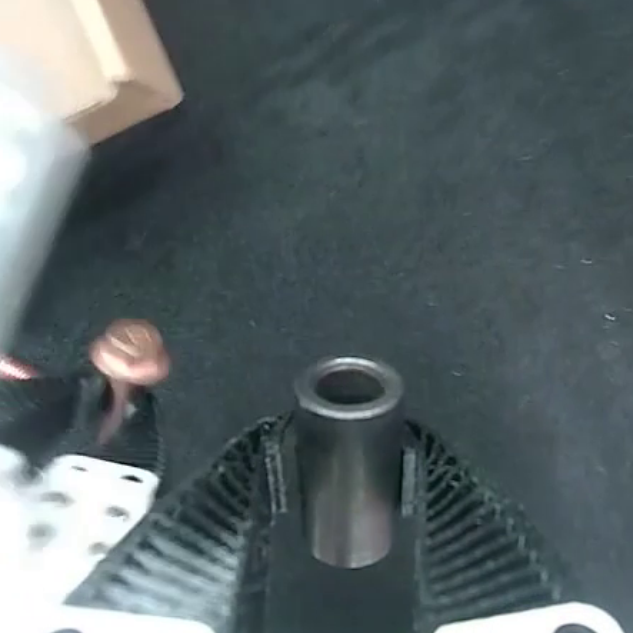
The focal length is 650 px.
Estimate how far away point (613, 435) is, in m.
0.215
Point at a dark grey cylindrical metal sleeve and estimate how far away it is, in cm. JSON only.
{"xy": [349, 416], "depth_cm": 10.8}
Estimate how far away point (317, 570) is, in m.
0.243
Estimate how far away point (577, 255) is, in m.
0.202
